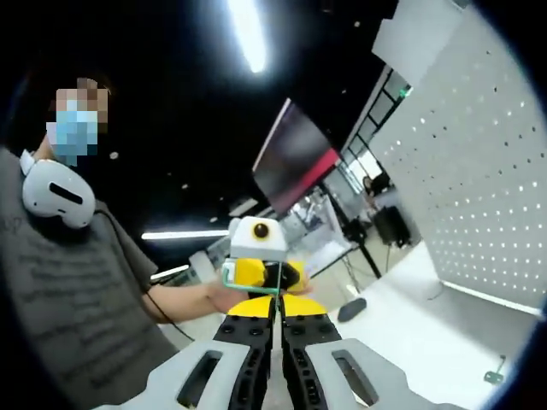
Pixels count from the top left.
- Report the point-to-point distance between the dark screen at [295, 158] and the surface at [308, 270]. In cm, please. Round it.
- It comes to 53 cm.
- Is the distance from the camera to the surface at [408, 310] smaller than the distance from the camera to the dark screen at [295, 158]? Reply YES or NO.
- YES
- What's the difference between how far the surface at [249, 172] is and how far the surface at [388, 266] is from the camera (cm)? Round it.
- It's 183 cm deeper.
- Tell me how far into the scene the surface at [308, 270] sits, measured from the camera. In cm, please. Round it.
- Roughly 84 cm from the viewpoint.
